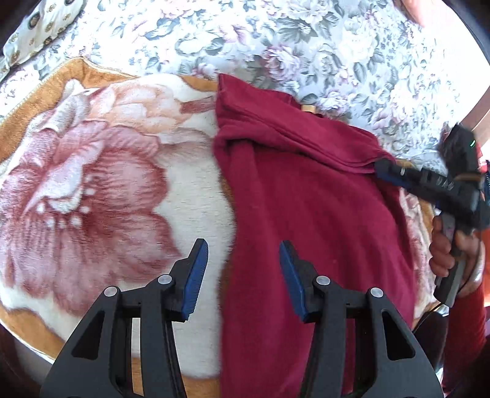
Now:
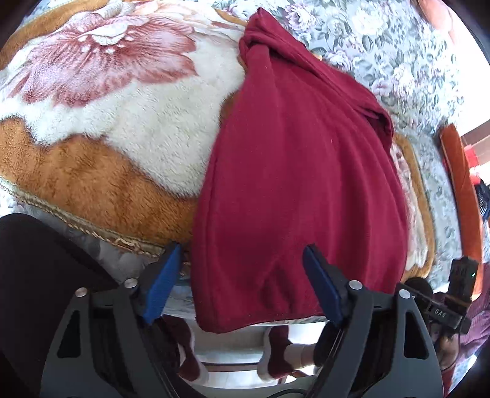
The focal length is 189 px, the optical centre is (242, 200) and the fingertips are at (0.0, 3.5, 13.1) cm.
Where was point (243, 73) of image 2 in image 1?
[231, 215]
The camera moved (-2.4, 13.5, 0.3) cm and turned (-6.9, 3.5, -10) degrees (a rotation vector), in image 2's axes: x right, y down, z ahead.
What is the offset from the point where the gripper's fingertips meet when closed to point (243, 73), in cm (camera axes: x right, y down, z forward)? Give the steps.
Match in image 1: (231, 215)
Lens distortion: too large to triangulate
Estimated depth ≈ 18.2 cm
Right of the camera ≈ 0.0 cm
Down from the camera ≈ -14.5 cm
Offset = (right, down, depth) - fingertips = (0.0, -14.5, 18.2) - (0.0, 3.5, 13.1) = (0.0, -18.0, 5.1) cm
If I closed now, would that point be between the fingertips? no
